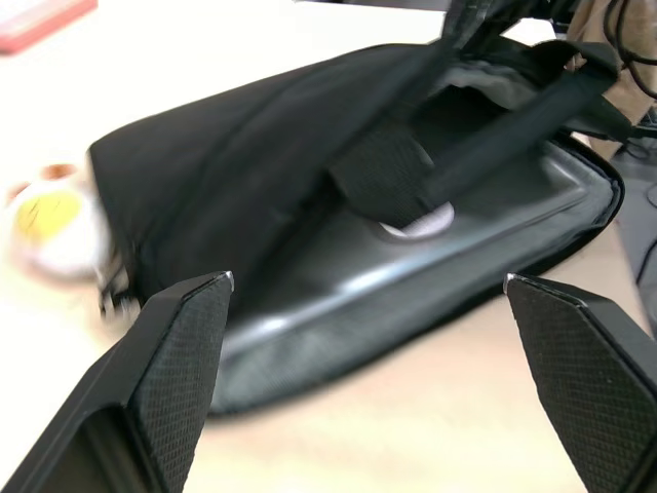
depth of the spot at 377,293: 26.0 cm.
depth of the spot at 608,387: 6.6 cm.
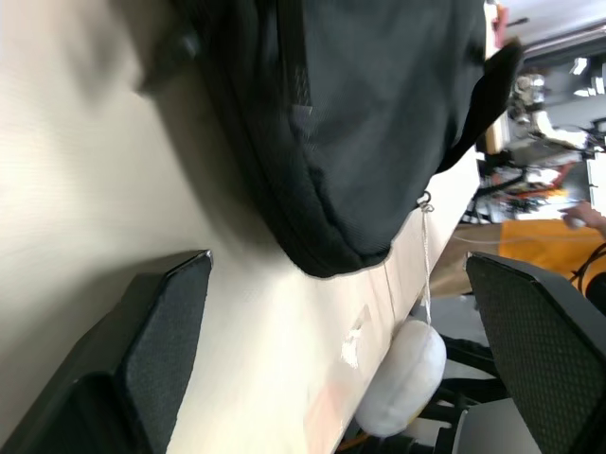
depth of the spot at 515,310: 7.9 cm.
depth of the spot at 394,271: 29.3 cm.
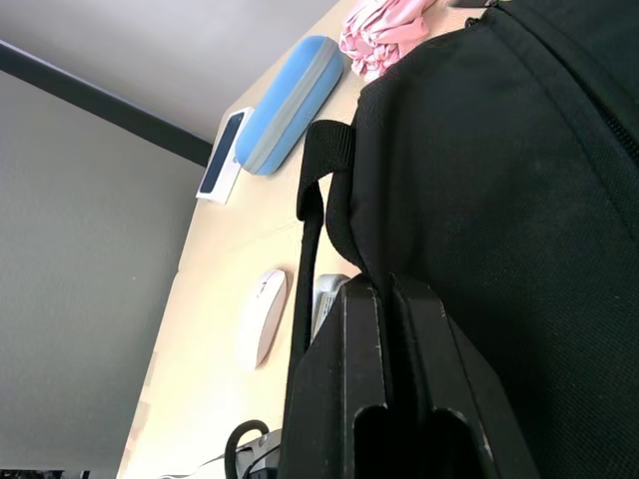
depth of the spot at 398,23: 35.8 cm.
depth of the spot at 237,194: 61.0 cm.
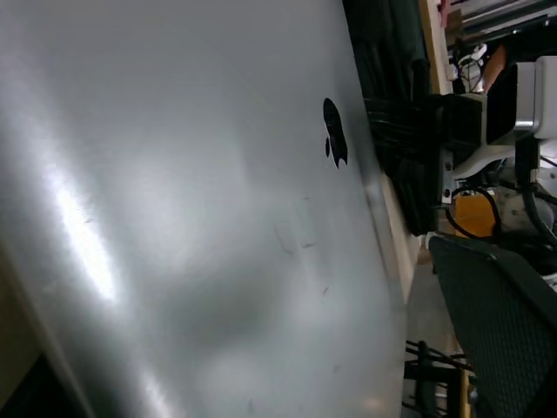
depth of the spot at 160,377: 8.8 cm.
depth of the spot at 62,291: 7.2 cm.
